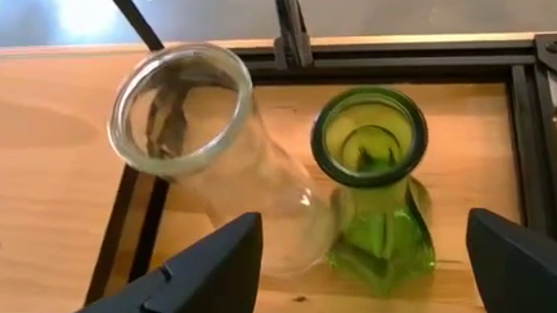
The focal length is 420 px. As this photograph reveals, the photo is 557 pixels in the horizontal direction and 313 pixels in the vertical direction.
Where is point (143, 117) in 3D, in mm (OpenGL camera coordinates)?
(-43, 13, -143)

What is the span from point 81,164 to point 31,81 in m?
0.085

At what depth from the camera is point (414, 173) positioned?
250mm

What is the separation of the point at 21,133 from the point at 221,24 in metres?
1.390

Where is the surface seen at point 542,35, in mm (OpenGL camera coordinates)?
(165, 76, -246)

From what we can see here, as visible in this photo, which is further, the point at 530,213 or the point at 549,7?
the point at 549,7

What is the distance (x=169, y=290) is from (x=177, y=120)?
95 mm

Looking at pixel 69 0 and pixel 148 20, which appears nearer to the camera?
pixel 148 20

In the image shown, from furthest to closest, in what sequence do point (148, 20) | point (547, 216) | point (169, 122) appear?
point (148, 20), point (547, 216), point (169, 122)

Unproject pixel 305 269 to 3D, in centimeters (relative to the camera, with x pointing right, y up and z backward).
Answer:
(1.6, -6.4, -24.0)

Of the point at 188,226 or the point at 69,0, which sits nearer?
the point at 188,226

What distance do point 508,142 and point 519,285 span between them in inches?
7.68

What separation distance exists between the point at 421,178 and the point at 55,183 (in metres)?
0.213

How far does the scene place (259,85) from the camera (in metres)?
0.305

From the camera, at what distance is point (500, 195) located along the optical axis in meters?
0.231

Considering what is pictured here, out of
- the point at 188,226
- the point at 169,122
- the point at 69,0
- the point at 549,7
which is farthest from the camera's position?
the point at 69,0

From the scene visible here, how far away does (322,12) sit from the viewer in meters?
1.494

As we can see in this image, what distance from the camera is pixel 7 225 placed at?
0.251 m

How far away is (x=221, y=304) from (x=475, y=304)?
0.597ft

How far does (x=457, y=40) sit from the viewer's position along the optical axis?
0.268m

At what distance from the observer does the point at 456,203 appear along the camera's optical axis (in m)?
0.235

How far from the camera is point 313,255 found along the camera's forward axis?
235mm

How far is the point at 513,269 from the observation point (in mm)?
78
